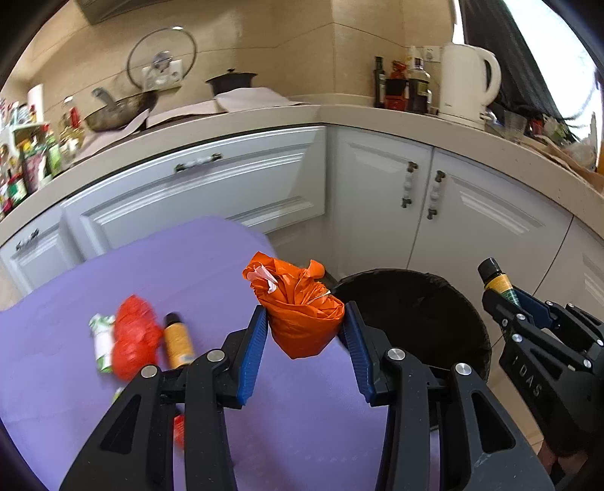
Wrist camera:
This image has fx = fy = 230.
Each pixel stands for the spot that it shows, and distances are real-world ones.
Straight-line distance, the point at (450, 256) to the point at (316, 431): 50 centimeters.
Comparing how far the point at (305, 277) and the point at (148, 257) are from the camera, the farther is the point at (148, 257).
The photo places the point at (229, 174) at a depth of 55 centimeters.
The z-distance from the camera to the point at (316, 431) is 13 centimeters.
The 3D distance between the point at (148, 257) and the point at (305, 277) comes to 29 centimeters.
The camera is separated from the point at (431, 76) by 60 centimeters.
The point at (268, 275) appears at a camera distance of 12 centimeters.
